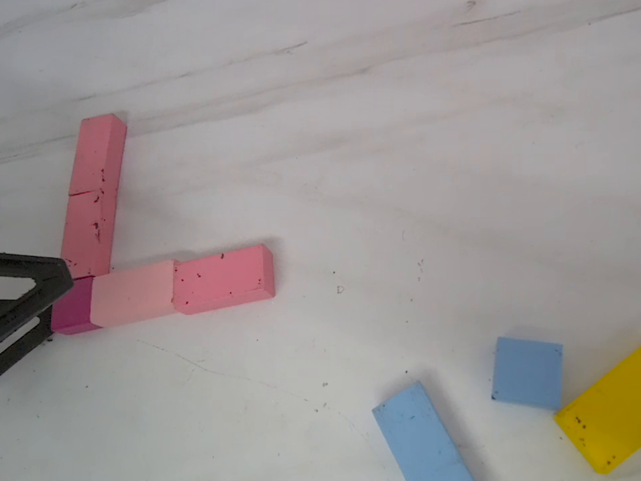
[request] Which way would a fan aimed from the long pink block located at (232, 278) at the blue square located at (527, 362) push the air, left or right as seen by the camera?
[reply] right
[request] Turn the image a quarter turn counterclockwise. Which of the blue square or the blue block located at (424, 449) would then be further right?
[reply] the blue block
[request] Wedging a spacer between the blue block located at (424, 449) and the blue square, should it be placed just right or left of the blue block located at (424, 449) in the image?
[reply] right
[request] If someone said the blue block located at (424, 449) is to the right of the long pink block located at (232, 278) in this photo, would they be right?
[reply] yes
